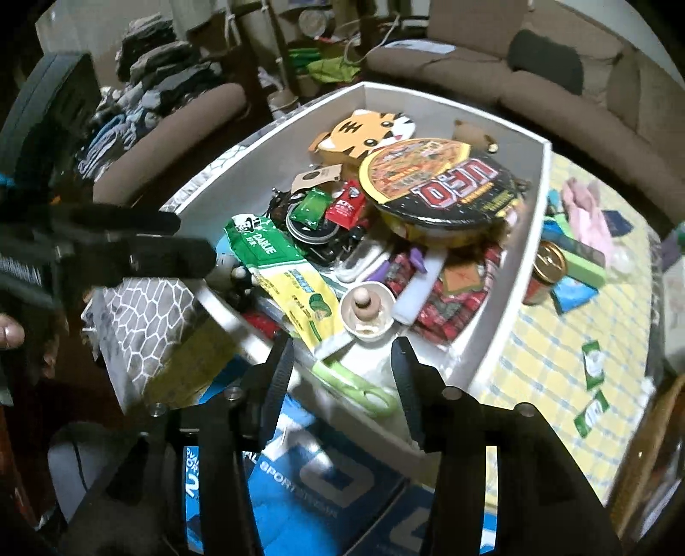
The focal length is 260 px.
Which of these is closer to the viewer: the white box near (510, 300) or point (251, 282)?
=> The white box near (510, 300).
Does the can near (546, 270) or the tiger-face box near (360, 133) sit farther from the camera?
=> The tiger-face box.
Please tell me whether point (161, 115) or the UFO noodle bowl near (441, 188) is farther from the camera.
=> Point (161, 115).
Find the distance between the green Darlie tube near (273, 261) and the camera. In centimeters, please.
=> 25.0 cm.
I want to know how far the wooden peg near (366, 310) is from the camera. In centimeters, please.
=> 21.1 cm.
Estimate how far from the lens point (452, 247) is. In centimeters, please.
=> 26.0 cm.
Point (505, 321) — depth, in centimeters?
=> 14.6 cm.
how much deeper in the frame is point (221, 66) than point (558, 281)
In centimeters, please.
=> 57.2 cm.
